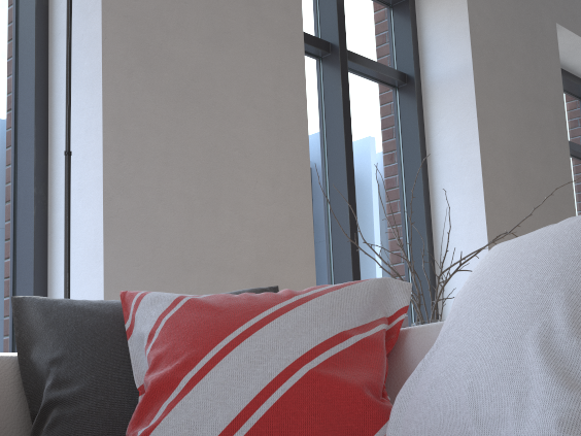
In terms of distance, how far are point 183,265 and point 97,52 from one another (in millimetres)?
781

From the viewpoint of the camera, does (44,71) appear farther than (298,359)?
Yes

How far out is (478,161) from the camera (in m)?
4.76

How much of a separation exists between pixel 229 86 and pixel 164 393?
2288mm

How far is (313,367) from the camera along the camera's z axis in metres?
1.38

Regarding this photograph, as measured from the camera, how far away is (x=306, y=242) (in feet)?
12.1

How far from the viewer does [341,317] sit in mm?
1493

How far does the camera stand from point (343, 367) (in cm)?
140

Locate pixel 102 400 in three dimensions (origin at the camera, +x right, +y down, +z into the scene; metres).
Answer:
(-0.32, 0.31, 1.54)

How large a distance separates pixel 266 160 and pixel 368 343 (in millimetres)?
2189

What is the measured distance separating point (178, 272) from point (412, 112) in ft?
7.49

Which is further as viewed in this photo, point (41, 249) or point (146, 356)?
point (41, 249)

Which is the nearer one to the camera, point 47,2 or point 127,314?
point 127,314

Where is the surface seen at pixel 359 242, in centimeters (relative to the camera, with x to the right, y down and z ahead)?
(35, 13, 465)

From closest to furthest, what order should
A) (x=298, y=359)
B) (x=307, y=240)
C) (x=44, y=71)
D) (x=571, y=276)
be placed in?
(x=571, y=276), (x=298, y=359), (x=44, y=71), (x=307, y=240)

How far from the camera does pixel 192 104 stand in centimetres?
339

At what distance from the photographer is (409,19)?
16.9 ft

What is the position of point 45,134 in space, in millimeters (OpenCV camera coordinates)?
(-873, -296, 3319)

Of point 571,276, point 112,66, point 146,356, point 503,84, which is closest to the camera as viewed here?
point 571,276

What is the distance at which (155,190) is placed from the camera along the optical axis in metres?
3.18

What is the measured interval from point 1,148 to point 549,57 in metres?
3.50

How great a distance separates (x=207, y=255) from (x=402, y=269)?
181 cm

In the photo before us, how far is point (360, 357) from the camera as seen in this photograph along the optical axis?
144cm
